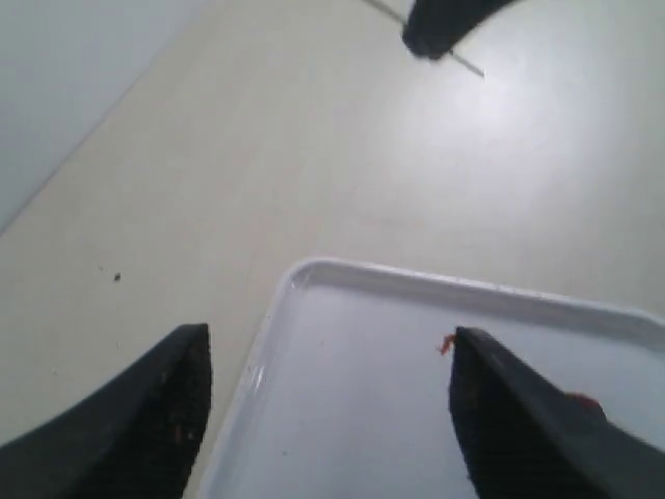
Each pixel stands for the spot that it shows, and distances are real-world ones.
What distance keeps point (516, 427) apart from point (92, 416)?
67 mm

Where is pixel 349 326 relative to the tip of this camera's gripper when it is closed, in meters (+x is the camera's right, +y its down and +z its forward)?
(0.011, 0.033, 0.211)

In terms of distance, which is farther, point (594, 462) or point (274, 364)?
point (274, 364)

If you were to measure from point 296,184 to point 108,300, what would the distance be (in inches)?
6.53

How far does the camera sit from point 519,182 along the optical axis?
41.9 centimetres

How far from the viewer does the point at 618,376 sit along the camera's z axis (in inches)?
12.10

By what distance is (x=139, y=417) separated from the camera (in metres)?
0.079

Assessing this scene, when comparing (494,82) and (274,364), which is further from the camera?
(494,82)

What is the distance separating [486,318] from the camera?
1.099 feet

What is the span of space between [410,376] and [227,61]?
1.291 ft

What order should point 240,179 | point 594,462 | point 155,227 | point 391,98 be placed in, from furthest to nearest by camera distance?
point 391,98 → point 240,179 → point 155,227 → point 594,462

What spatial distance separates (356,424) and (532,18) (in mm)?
518

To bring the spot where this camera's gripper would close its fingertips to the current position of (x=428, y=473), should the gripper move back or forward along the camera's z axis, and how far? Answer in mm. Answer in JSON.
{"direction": "forward", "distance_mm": 154}

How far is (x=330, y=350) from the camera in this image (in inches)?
12.60

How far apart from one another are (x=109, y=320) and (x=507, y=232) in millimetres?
287

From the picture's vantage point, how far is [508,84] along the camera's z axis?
511mm

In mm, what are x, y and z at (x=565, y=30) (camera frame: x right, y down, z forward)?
(264, -219, 579)

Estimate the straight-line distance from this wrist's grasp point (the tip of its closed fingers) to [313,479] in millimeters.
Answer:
184

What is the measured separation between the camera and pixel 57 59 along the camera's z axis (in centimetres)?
42.7

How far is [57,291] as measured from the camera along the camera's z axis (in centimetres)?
35.5

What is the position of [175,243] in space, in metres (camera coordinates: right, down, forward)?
(-0.116, 0.013, 0.382)

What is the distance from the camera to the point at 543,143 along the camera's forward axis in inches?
17.70

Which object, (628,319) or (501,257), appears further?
(501,257)

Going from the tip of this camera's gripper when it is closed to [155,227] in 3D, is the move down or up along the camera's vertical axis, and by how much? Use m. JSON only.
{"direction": "up", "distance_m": 0.031}

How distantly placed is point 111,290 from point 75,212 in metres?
0.089

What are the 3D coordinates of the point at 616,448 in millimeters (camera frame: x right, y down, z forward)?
(39, 31, 71)

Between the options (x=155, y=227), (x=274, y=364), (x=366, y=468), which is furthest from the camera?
(x=155, y=227)
